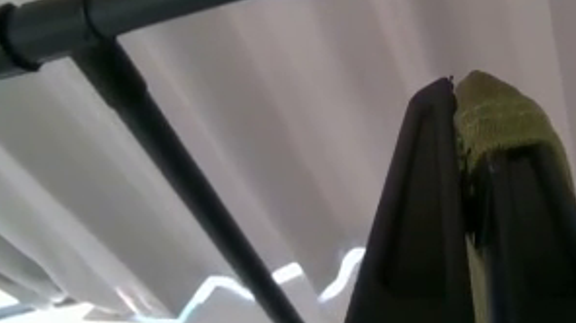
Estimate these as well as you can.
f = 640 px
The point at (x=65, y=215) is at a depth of 142.4 cm.
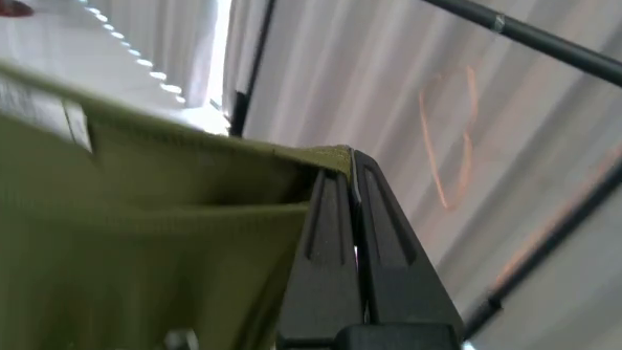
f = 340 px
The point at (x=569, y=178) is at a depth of 94.6 cm.
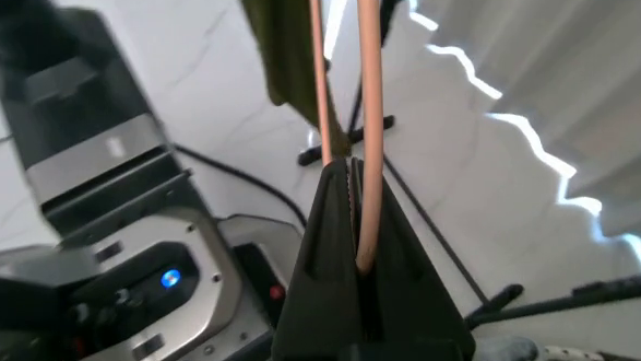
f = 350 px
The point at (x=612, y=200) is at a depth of 116.6 cm.
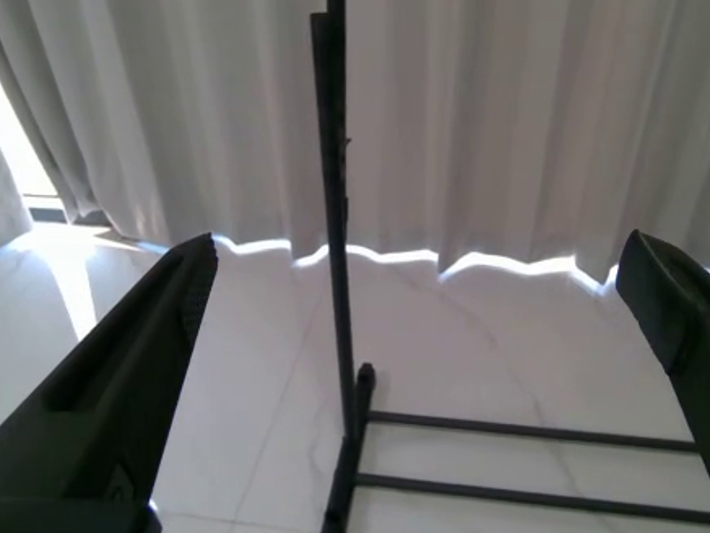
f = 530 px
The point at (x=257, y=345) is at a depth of 124.0 cm.
